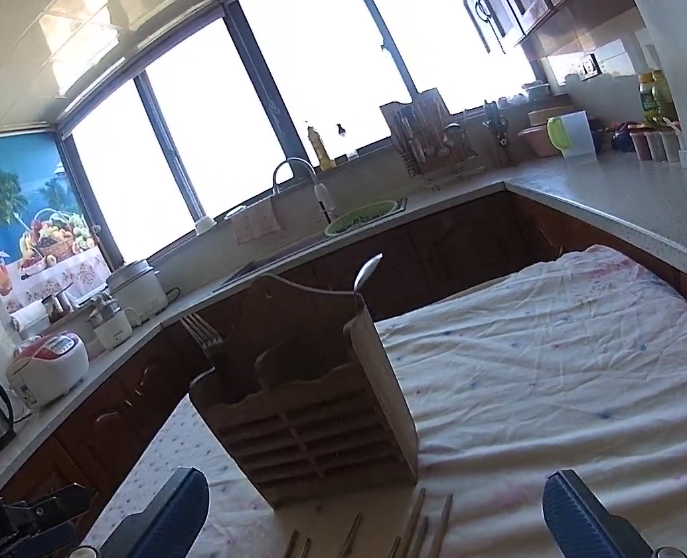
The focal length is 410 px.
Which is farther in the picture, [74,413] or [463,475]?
[74,413]

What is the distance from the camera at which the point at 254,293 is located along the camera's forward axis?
0.34 meters

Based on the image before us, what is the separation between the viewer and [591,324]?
0.38 metres

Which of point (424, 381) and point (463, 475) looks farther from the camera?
point (424, 381)

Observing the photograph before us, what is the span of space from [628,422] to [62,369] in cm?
146.8

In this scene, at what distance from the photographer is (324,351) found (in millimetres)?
322

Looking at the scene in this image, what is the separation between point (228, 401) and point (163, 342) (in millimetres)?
1410

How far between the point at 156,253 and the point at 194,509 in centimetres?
240.8

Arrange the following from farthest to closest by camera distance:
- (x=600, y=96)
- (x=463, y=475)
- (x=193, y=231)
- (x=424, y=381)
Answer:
(x=193, y=231)
(x=600, y=96)
(x=424, y=381)
(x=463, y=475)

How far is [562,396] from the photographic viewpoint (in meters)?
0.30

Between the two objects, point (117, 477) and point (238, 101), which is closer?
point (117, 477)

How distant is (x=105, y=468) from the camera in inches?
40.92

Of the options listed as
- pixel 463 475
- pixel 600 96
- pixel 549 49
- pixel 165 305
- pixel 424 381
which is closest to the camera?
pixel 463 475

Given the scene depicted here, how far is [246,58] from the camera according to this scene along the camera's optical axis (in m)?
1.93

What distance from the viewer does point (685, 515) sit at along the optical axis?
0.14 meters

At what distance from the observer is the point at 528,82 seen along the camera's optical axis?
1696 millimetres

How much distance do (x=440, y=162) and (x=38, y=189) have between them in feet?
7.14

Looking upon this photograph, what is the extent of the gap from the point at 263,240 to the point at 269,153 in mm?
487

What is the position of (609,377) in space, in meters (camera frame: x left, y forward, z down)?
(-0.228, 0.291, 0.076)

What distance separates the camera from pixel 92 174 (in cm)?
222.2

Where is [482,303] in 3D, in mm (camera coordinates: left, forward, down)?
(-187, 531, 30)

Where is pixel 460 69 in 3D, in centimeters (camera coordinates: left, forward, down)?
(-54.5, 178.0, -105.9)

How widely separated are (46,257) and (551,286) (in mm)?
2314
